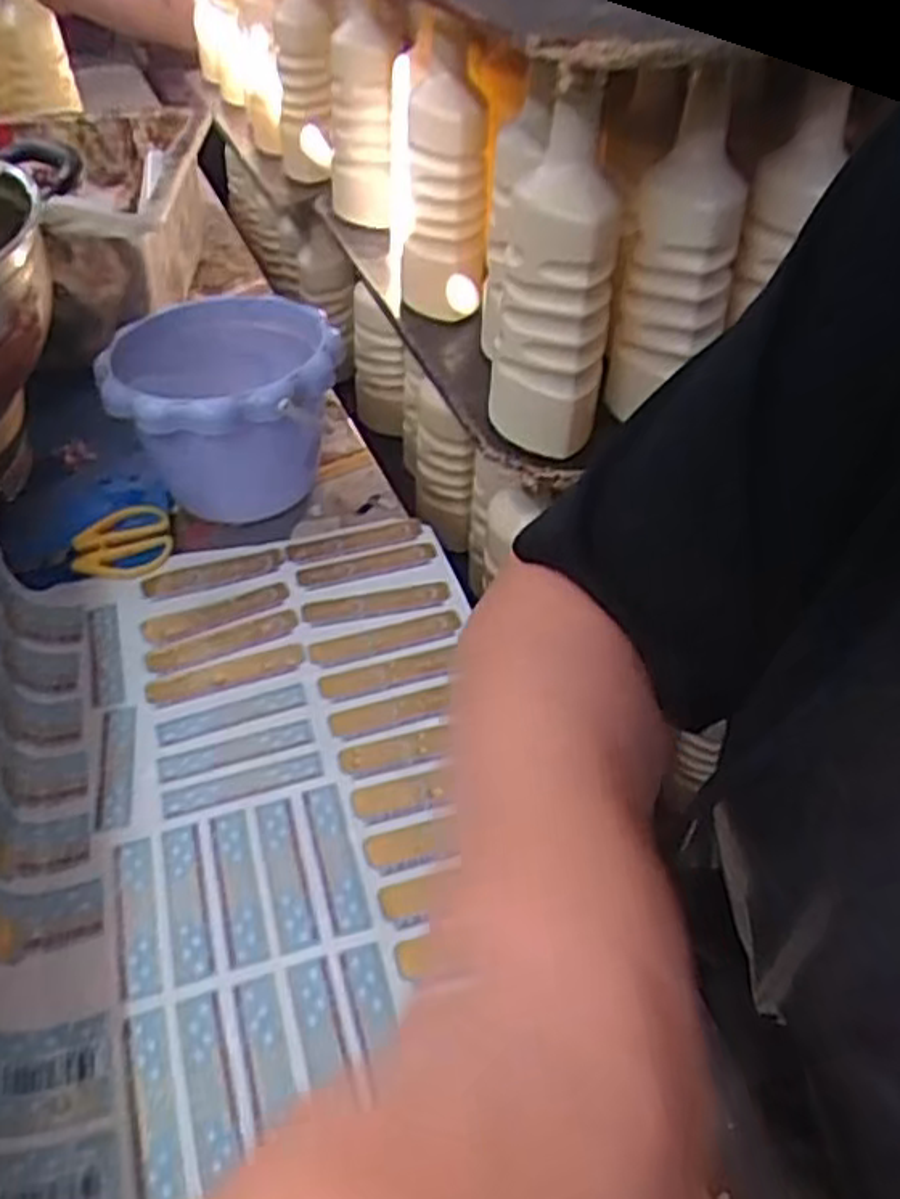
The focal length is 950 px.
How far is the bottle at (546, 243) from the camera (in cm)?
63.6
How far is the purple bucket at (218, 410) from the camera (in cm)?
67.5
